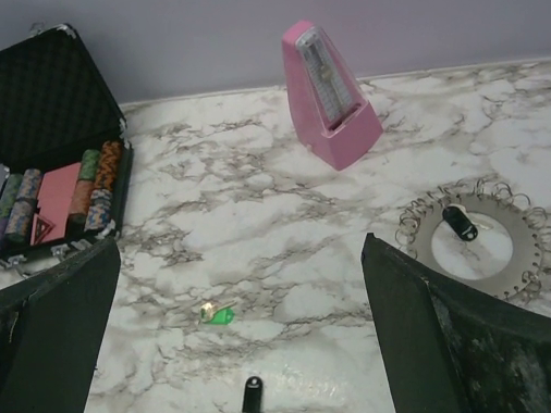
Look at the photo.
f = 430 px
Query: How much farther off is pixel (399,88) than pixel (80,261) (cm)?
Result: About 53.9 cm.
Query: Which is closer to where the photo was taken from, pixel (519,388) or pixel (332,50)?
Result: Pixel (519,388).
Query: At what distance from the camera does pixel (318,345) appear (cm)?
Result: About 50.8 cm.
